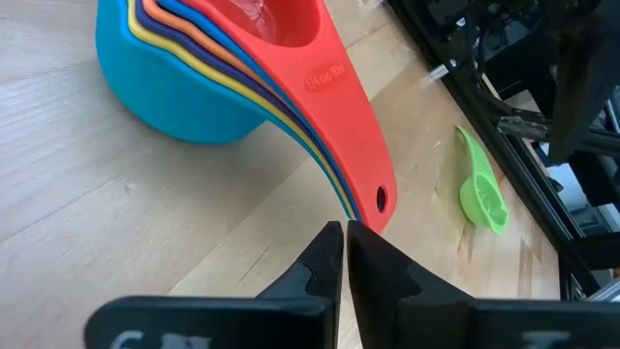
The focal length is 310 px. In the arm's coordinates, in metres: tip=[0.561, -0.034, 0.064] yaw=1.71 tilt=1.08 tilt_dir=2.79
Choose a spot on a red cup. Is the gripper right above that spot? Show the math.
Red cup: pixel (320, 67)
Spot straight below the gripper: (256, 265)
Gap right in the picture ≈ -0.024 m, ignoring height (the point only appears right of the landing spot because of the viewpoint)
Gap up in the picture ≈ 0.050 m
Picture right, in the arm's axes = (cos(yaw), sin(yaw)) = (cos(1.71), sin(1.71)) = (-0.139, 0.990)
Picture up, in the arm's axes = (-sin(yaw), cos(yaw)) = (-0.990, -0.139)
Move = gap right × picture right + gap up × picture up = -0.024 × (-0.139, 0.990) + 0.050 × (-0.990, -0.139) = (-0.046, -0.031) m
Target = tip + move = (0.561, -0.034) + (-0.046, -0.031) = (0.515, -0.065) m
Distance to move = √((-0.046)² + (-0.031)²) = 0.055 m
Lined up (within 0.02 m)? 0.055 ≥ 0.02, so no
